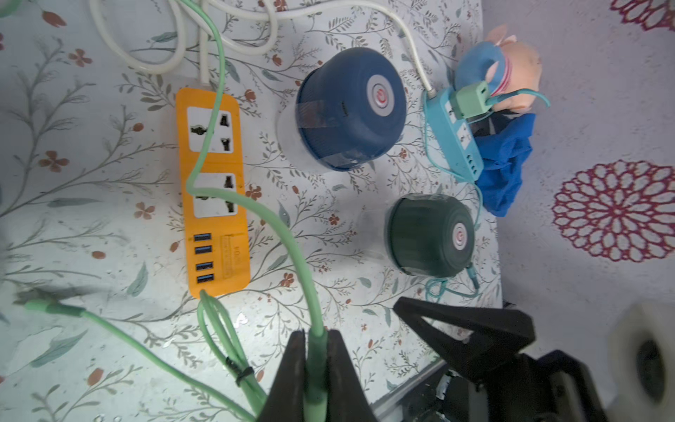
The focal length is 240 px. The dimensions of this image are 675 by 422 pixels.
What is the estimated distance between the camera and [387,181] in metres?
0.34

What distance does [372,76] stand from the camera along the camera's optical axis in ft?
0.58

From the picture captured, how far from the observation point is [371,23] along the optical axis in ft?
1.09

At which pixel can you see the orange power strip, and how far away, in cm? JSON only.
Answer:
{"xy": [234, 251], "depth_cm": 19.8}

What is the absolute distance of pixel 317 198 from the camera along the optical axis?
27.6 cm

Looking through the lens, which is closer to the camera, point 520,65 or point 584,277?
point 520,65

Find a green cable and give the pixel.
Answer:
(308,292)

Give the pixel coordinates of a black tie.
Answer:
(239, 370)

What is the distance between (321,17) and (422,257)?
290 millimetres

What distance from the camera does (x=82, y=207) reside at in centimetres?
17.4

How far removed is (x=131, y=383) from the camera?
185 millimetres

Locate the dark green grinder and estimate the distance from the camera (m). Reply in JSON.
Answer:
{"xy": [430, 237], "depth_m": 0.226}

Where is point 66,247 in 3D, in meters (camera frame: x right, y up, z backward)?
(-0.183, -0.026, -0.169)

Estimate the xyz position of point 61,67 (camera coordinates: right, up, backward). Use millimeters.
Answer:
(-188, 97, -171)

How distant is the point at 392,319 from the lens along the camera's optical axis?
33.3cm

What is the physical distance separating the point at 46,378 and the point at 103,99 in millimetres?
192

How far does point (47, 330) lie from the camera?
0.16m

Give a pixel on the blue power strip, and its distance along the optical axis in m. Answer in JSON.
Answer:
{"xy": [456, 142], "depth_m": 0.384}

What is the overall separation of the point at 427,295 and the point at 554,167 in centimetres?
39.9

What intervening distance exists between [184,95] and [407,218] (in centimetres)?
22.3

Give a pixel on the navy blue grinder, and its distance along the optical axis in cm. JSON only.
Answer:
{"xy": [350, 113], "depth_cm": 16.7}

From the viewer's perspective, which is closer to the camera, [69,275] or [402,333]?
[69,275]

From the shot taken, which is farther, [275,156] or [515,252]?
[515,252]
